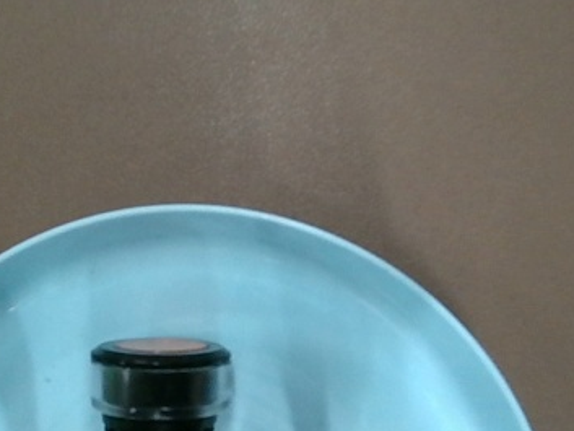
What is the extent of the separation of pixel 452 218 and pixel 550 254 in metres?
0.028

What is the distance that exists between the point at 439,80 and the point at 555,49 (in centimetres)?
3.1

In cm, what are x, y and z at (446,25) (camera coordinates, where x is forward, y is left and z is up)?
(18.0, -4.2, 5.0)

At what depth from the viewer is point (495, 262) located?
0.177m

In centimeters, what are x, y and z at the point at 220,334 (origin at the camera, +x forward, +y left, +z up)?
(16.9, 1.8, -3.2)

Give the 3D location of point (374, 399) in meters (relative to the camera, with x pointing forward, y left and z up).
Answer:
(0.168, -0.023, -0.049)

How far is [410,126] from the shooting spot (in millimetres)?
178

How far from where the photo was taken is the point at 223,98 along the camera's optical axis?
176mm

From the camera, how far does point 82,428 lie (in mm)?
165

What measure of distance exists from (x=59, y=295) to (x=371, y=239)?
8.6 centimetres

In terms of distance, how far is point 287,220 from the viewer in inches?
6.29

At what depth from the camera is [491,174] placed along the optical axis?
17.8 centimetres

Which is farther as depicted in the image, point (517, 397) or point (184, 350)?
point (517, 397)

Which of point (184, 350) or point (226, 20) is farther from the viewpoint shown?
point (226, 20)

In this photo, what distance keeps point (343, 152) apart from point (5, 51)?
98 mm

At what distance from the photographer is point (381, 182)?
0.177 m

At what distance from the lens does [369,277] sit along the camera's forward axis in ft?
0.529

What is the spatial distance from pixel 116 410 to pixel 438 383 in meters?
0.083

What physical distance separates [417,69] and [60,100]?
9.7cm

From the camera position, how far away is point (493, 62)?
18.0cm

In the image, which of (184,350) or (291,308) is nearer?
(184,350)
